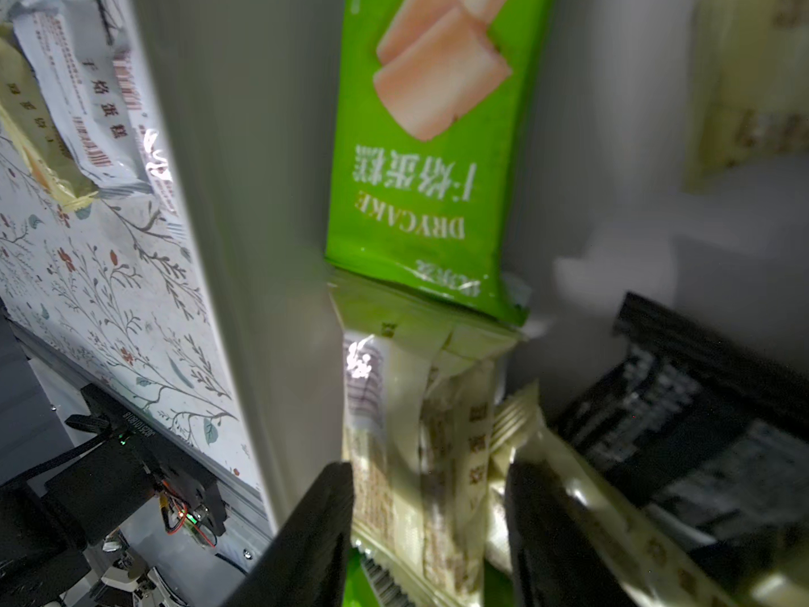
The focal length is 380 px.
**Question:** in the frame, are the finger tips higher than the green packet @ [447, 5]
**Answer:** No.

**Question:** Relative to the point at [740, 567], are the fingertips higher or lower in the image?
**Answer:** The fingertips are higher in the image.

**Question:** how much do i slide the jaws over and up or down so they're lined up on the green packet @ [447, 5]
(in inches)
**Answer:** That's 0.1 inches to the right and 3.8 inches up.

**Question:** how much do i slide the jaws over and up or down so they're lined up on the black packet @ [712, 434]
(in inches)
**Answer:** That's 2.1 inches to the right and 1.2 inches up.

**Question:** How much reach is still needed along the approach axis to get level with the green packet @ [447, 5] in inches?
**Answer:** Around 0.7 inches to go.

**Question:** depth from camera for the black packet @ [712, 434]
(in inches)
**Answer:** 2.8 inches from the camera.

